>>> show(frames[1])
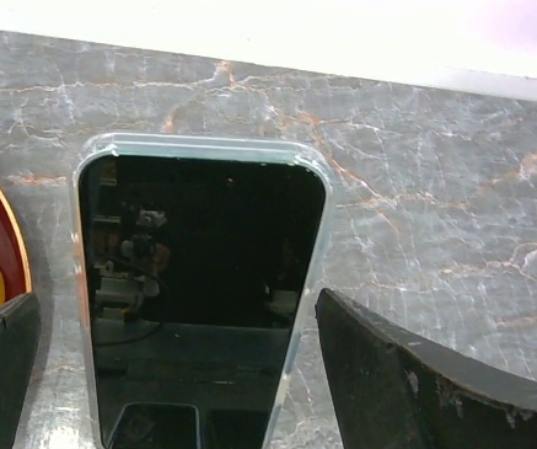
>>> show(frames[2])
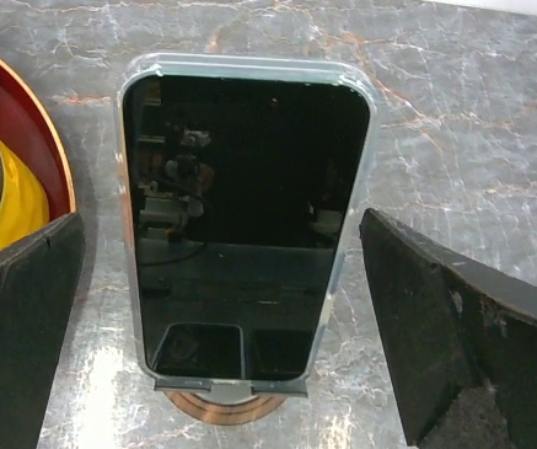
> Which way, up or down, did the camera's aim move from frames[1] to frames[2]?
down
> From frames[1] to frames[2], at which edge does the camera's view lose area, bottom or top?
top
